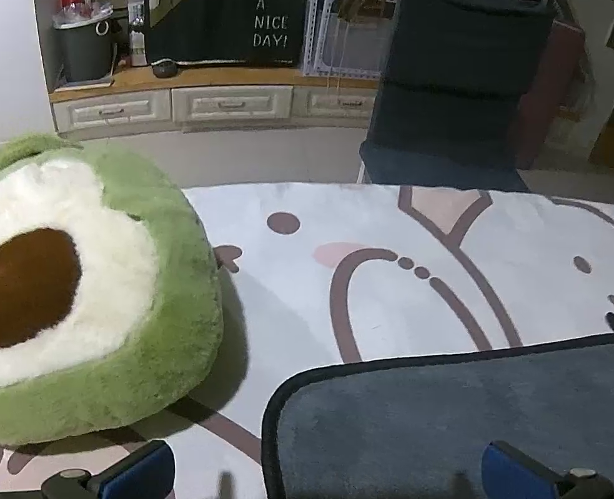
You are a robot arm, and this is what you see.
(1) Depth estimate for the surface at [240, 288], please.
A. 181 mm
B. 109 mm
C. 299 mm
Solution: C
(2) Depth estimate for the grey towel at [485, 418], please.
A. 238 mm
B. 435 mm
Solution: A
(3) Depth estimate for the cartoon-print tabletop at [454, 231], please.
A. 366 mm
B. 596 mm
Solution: A
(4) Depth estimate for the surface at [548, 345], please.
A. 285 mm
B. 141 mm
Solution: A
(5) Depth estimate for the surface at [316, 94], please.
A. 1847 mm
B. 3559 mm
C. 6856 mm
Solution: A
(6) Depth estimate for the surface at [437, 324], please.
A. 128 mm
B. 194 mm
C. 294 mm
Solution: C
